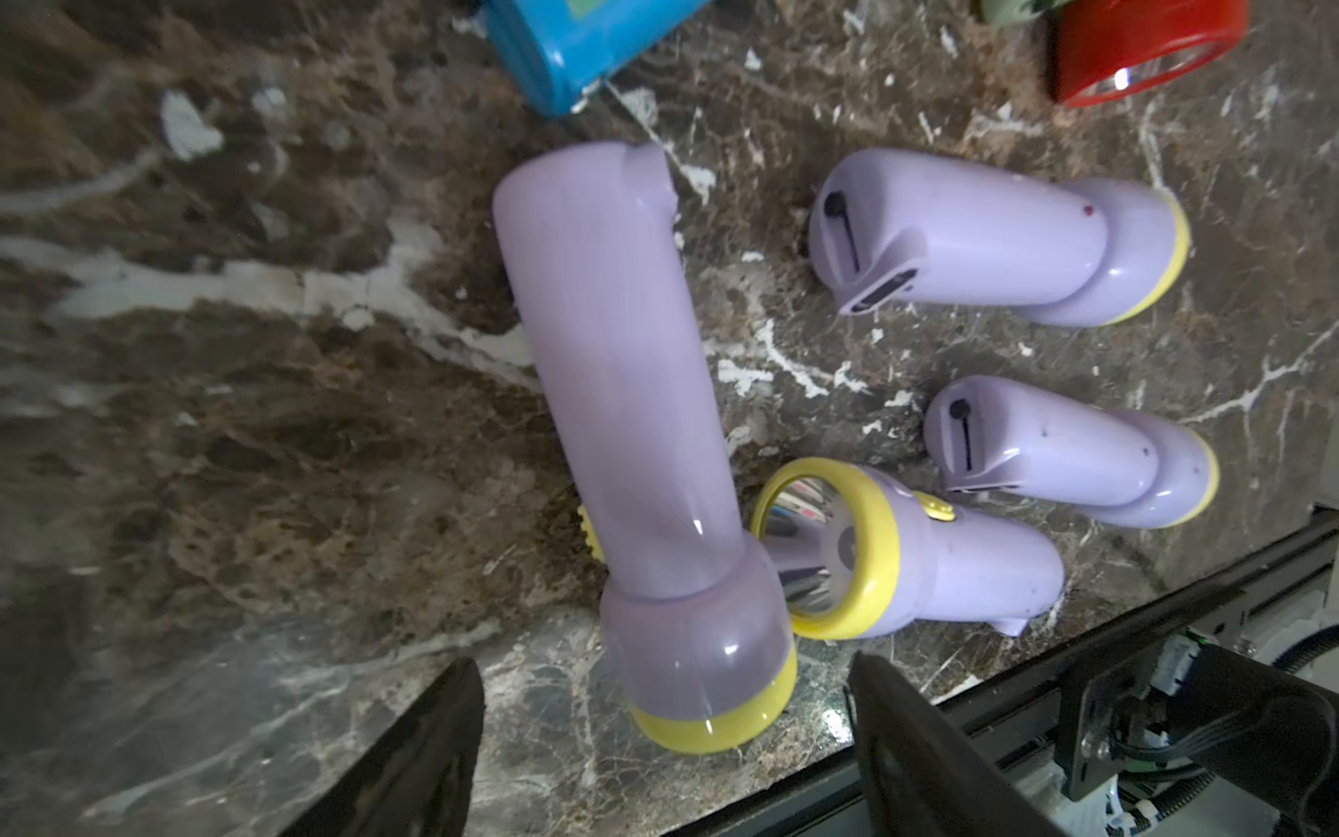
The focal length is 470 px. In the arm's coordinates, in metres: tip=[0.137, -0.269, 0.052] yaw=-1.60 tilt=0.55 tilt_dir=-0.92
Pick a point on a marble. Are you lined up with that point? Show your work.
Marble: pixel (290, 498)
Spot straight below the gripper: (650, 665)
Gap right in the image ≈ -0.068 m
Gap up in the image ≈ 0.033 m
Image right, in the arm's axes = (cos(yaw), sin(yaw)) = (cos(-1.60), sin(-1.60)) = (-0.029, -1.000)
Image up, in the arm's axes = (-sin(yaw), cos(yaw)) = (1.000, -0.029)
Move = gap right · image right + gap up · image up = -0.068 · (-0.029, -1.000) + 0.033 · (1.000, -0.029) = (0.035, 0.067) m
Goal = tip + move = (0.137, -0.269) + (0.035, 0.067) = (0.172, -0.202) m
Distance to move = √(0.035² + 0.067²) = 0.076 m
Lined up (within 0.02 m)? 0.076 ≥ 0.02, so no
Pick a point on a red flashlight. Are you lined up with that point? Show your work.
Red flashlight: pixel (1127, 44)
Spot straight below the gripper: (650, 665)
Gap right in the image ≈ 0.171 m
Gap up in the image ≈ 0.155 m
Image right, in the arm's axes = (cos(yaw), sin(yaw)) = (cos(-1.60), sin(-1.60)) = (-0.029, -1.000)
Image up, in the arm's axes = (-sin(yaw), cos(yaw)) = (1.000, -0.029)
Move = gap right · image right + gap up · image up = 0.171 · (-0.029, -1.000) + 0.155 · (1.000, -0.029) = (0.150, -0.175) m
Goal = tip + move = (0.137, -0.269) + (0.150, -0.175) = (0.287, -0.444) m
Distance to move = √(0.150² + (-0.175)²) = 0.230 m
Lined up (within 0.02 m)? 0.230 ≥ 0.02, so no
